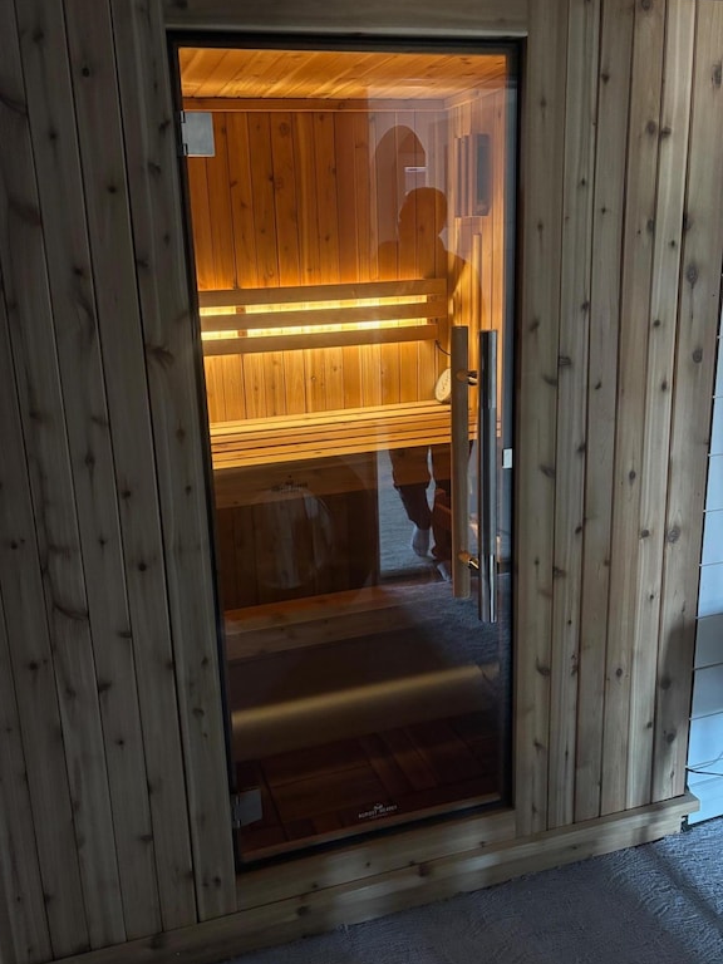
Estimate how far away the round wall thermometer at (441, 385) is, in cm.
196.5
